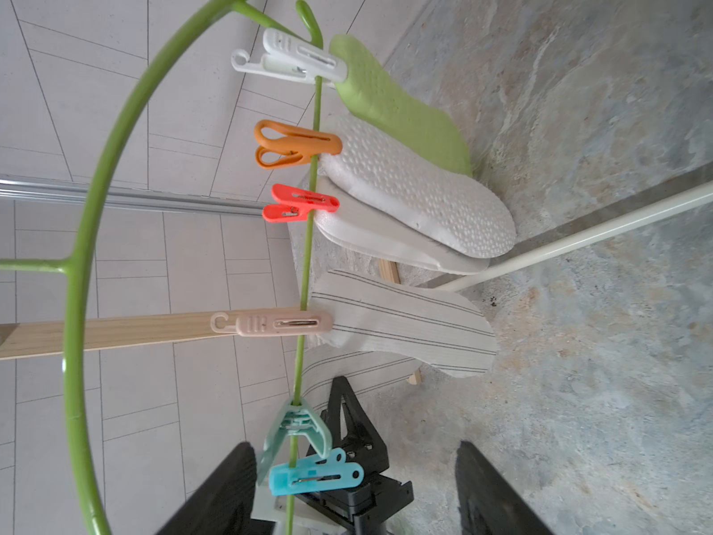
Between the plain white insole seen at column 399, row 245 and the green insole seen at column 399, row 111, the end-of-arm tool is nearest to the plain white insole.
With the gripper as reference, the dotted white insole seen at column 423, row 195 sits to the right.
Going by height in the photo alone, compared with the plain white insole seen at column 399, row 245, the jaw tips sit lower.
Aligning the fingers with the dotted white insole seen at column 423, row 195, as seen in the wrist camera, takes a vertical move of 40 mm up.
